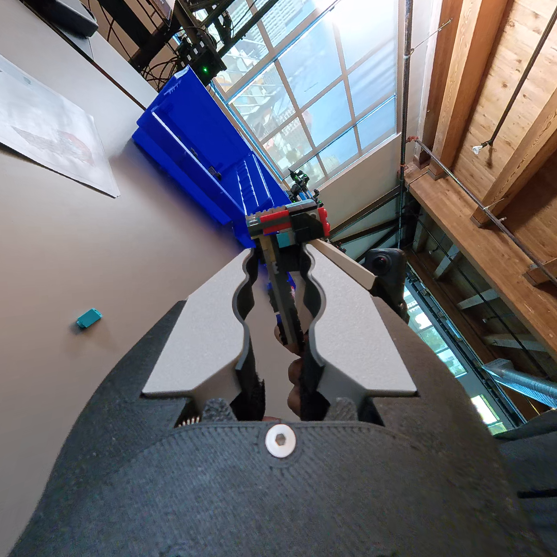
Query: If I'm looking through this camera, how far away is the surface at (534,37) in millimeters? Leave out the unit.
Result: 2247
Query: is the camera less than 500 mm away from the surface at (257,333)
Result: yes
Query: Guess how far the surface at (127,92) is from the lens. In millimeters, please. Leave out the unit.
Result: 429
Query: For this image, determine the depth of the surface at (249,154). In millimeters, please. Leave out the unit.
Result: 624
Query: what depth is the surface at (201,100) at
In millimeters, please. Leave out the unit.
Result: 536
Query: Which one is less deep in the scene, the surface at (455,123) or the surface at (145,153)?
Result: surface at (145,153)
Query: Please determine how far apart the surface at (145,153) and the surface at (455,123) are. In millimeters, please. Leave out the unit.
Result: 4666
